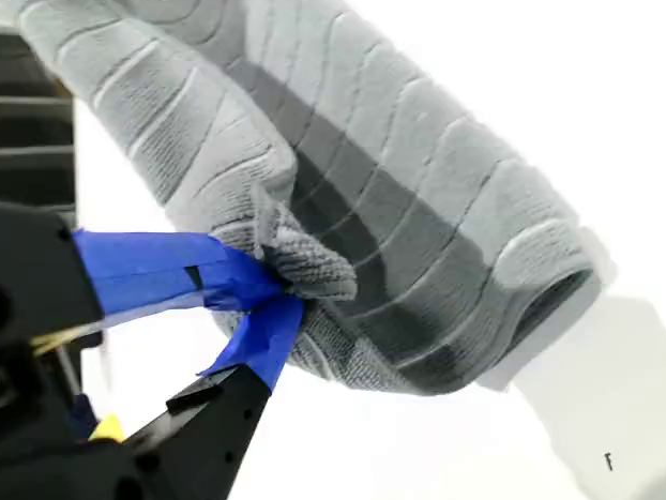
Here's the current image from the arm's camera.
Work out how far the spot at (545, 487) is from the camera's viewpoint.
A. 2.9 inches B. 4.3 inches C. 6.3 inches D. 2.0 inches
C
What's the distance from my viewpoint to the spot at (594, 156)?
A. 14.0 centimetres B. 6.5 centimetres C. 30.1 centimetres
A
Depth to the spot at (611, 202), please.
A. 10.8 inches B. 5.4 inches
B
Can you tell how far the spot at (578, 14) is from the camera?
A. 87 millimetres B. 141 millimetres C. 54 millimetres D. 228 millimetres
B
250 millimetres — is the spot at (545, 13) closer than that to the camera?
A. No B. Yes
B
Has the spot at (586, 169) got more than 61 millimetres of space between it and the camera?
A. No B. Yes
B
